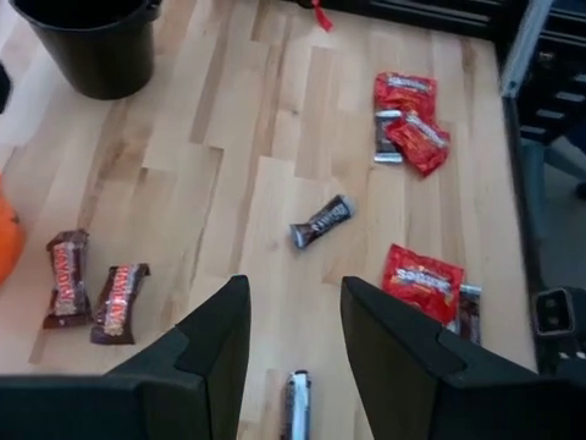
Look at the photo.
To slide the red packet at [421, 280] toward the centre of the photo, which side of it should I push, left or right?
A) left B) right
=> B
Is it true that the red packet at [421, 280] is anywhere but the left half of the image?
A) no B) yes
=> B
